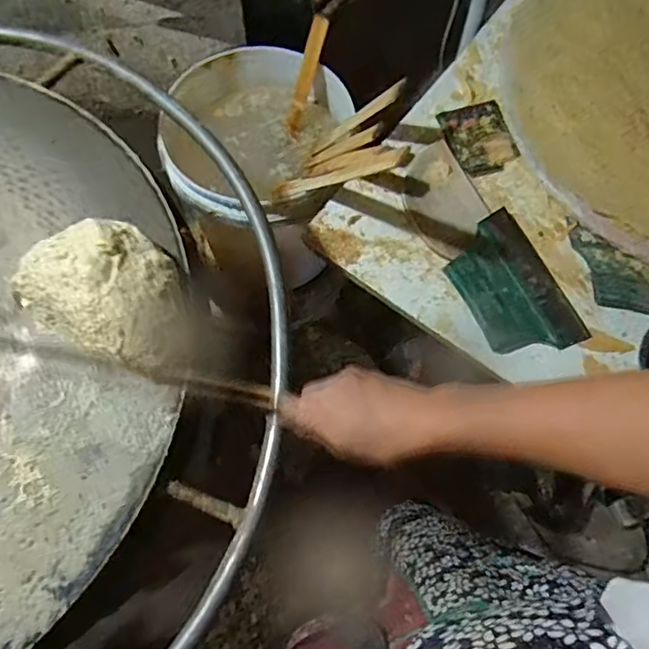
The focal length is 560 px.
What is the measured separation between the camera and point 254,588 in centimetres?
120.0

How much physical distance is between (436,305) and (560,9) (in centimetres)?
54.2

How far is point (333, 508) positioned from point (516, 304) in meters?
0.778

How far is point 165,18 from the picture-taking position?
86.4 centimetres

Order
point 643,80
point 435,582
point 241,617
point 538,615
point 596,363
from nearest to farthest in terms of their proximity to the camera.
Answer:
point 538,615 < point 435,582 < point 596,363 < point 643,80 < point 241,617

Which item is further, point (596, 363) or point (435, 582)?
point (596, 363)

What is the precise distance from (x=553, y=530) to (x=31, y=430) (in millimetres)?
1144

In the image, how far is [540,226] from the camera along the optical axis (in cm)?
74.8

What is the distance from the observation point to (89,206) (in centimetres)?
54.6

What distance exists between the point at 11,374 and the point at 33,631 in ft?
0.670

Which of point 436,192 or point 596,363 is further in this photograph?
point 436,192

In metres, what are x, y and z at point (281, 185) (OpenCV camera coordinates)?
(-0.065, -0.209, 0.838)

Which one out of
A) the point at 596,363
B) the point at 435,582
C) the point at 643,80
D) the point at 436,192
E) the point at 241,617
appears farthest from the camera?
the point at 241,617

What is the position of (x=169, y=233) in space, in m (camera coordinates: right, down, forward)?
(-0.151, -0.088, 0.540)

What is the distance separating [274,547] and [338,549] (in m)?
0.148

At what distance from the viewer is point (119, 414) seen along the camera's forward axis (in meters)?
0.473

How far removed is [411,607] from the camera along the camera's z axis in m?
0.446

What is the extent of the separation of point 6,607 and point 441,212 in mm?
622

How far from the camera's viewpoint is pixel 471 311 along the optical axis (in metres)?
0.687

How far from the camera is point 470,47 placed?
2.820 feet

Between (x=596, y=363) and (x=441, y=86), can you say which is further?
(x=441, y=86)

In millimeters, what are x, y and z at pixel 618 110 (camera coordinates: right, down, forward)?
(424, -308, 802)

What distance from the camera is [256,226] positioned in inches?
22.69
